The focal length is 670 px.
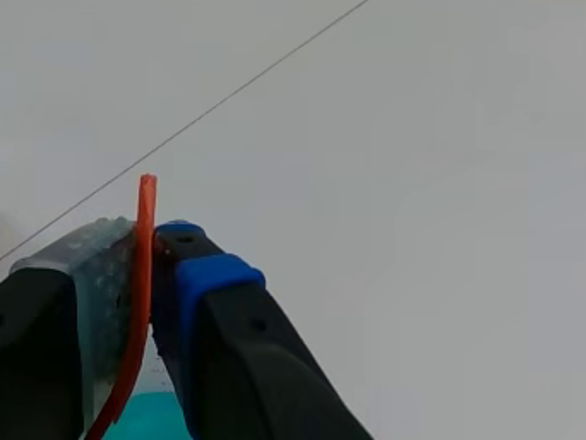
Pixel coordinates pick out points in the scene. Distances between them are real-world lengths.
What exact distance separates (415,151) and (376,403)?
0.129 m

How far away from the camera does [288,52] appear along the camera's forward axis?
0.366m

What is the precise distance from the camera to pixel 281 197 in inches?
12.61

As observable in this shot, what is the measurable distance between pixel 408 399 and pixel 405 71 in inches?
6.94

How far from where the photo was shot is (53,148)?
318mm

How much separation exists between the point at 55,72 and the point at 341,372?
0.210 metres

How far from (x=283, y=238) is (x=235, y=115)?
73 millimetres

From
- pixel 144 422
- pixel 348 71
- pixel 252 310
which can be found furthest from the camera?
pixel 348 71

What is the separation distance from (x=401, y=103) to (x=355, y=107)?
24 mm

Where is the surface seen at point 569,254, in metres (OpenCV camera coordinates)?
(0.126, 0.016, 0.324)

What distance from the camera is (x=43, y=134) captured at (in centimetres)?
32.1

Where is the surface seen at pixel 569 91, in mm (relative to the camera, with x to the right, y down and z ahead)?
(145, -68, 373)

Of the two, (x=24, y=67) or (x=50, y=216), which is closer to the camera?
(x=50, y=216)

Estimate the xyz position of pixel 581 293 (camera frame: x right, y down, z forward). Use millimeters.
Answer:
(128, 33, 314)

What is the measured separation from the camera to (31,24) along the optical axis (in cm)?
35.4

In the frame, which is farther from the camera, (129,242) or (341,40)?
(341,40)

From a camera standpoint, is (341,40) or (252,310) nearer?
(252,310)

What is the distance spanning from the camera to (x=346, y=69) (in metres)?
0.364

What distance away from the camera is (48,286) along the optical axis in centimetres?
9.3

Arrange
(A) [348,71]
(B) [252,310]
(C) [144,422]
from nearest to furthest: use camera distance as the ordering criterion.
(B) [252,310] → (C) [144,422] → (A) [348,71]

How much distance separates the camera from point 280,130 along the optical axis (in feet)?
1.113

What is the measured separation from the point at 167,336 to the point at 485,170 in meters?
0.259

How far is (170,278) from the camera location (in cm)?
10.9
